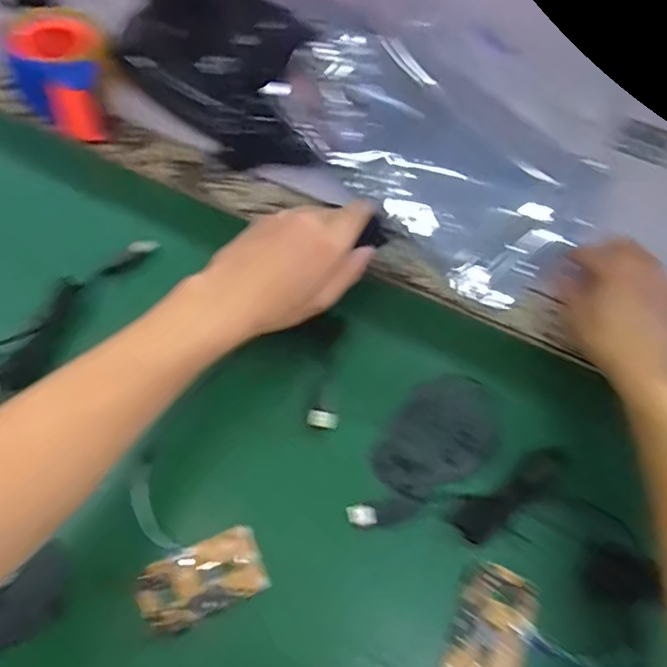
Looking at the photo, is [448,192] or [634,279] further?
[448,192]

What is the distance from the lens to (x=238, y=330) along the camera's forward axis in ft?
1.245

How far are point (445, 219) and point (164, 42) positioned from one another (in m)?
0.350

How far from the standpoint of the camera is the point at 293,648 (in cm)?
45.1

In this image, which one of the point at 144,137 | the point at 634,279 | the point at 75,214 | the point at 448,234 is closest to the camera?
the point at 634,279

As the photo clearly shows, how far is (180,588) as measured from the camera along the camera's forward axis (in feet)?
1.264

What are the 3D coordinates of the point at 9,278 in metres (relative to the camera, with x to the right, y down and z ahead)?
(-0.357, -0.061, 0.625)

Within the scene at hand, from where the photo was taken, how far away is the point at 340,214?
16.51 inches

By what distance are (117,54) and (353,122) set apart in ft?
0.900

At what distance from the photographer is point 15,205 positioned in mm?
620

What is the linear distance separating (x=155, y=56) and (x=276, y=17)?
13.4cm

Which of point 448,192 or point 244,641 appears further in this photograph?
point 448,192

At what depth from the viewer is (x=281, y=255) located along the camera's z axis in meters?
0.389

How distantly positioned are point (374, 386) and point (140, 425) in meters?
0.211

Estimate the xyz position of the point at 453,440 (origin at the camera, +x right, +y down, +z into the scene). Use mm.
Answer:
(95, 84, 446)

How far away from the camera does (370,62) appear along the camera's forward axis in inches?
20.60

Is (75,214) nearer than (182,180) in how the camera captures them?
No

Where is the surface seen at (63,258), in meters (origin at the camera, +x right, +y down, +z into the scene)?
(-0.307, -0.086, 0.646)

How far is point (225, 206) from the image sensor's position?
55.0 centimetres

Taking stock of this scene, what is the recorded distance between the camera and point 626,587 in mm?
397

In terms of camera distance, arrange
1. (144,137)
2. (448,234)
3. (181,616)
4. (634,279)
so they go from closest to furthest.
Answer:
(181,616)
(634,279)
(448,234)
(144,137)

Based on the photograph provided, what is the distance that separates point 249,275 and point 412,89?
27.9 centimetres

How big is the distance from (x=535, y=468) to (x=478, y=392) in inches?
2.96
